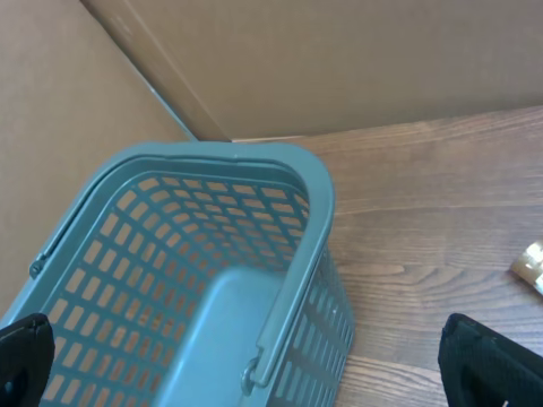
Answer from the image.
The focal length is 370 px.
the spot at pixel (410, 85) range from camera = 0.585 meters.
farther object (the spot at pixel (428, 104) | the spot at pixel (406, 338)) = The spot at pixel (428, 104).
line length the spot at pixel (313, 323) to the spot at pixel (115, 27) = 0.643 meters.
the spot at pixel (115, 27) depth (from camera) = 0.660 meters.
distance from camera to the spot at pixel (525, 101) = 0.551 meters.
